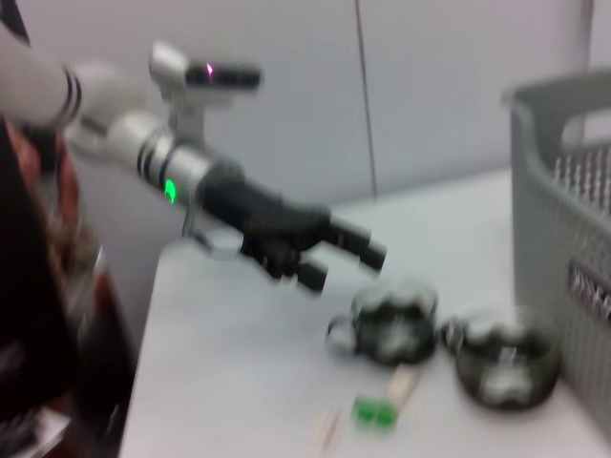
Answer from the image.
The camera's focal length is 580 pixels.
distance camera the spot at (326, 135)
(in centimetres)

Estimated at 81.4 centimetres.

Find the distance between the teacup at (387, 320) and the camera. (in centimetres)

I'd say 52.3 centimetres.

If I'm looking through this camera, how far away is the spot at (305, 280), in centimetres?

The spot at (305, 280) sits about 51.4 centimetres away.

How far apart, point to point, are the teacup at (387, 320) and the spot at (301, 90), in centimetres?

Best guess: 38.5 centimetres.

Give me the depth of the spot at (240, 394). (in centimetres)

Around 51.3 centimetres.

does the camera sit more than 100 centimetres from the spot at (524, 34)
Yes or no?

no

